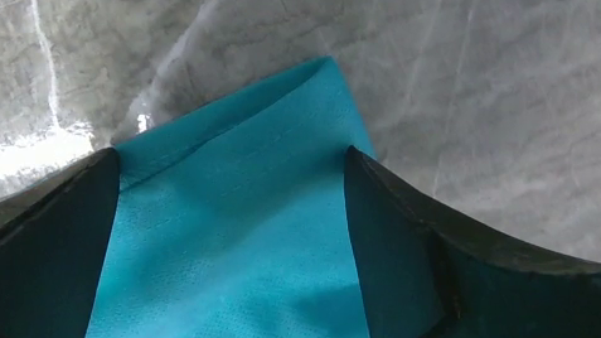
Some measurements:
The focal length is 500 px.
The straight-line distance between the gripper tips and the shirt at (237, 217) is 0.7 inches.
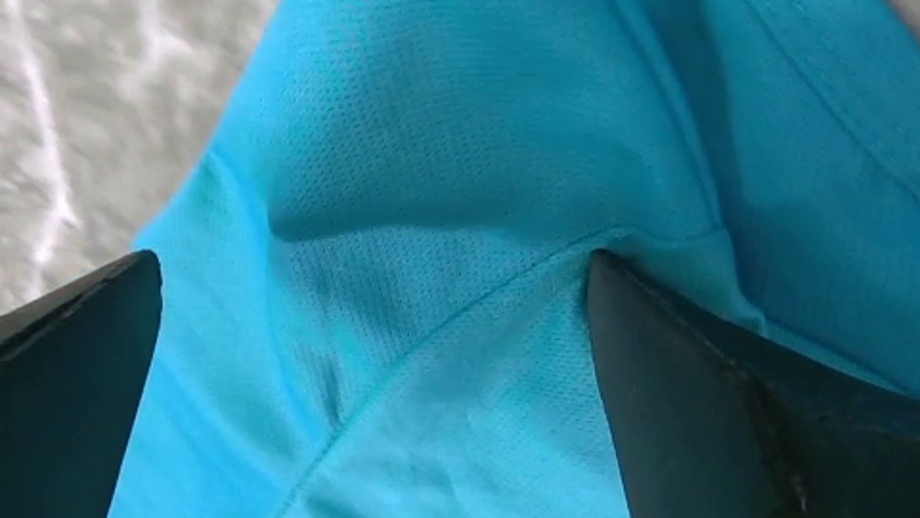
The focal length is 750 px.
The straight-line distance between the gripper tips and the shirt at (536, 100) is 1.8 inches.
